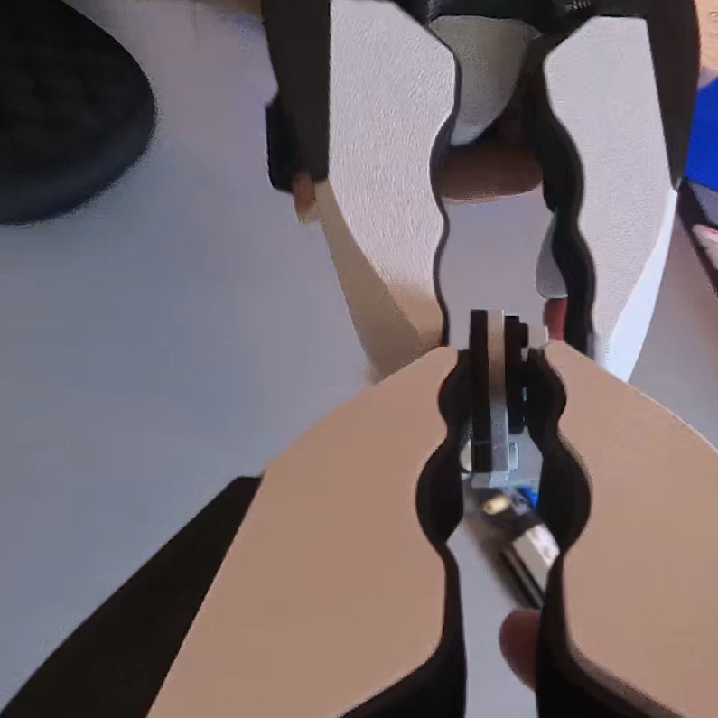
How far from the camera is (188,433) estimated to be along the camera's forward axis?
0.252 meters

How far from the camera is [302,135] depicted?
15.6 cm

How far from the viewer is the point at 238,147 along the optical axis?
0.360 metres

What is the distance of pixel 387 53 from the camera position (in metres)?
0.160

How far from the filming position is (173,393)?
260 mm

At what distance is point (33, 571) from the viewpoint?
20.7cm

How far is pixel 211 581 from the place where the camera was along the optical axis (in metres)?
0.083

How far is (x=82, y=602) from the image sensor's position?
0.206 metres

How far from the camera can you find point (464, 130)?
20.2cm
